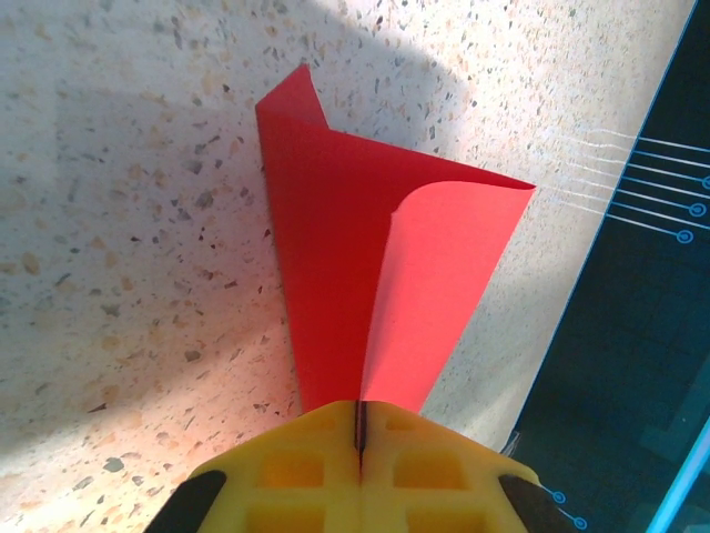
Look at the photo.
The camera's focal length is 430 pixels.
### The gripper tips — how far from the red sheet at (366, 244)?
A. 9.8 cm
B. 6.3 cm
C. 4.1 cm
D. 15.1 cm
C.

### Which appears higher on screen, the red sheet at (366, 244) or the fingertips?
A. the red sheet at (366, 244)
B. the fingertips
A.

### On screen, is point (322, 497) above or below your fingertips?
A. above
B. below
B.

